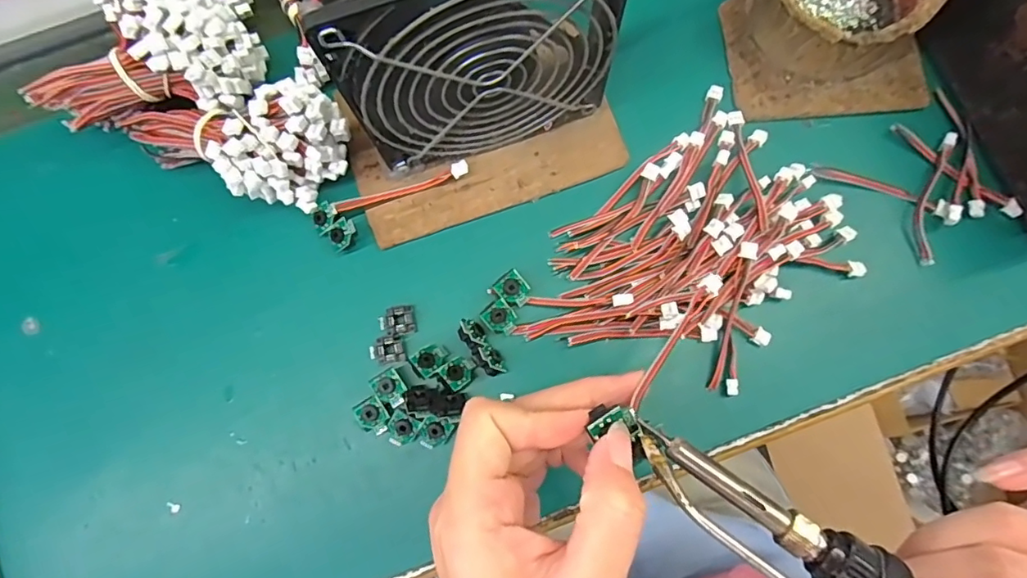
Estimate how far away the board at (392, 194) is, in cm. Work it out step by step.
Endpoints: (314, 223), (466, 160)
Real size ~ 8.8 cm
Size in pixels = sqrt((466 - 314)**2 + (223 - 160)**2) = 165 px
Focal length ~ 520 px
Depth = focal length * real size / size in pixels = 520 * 8.8 / 165 = 27.7 cm
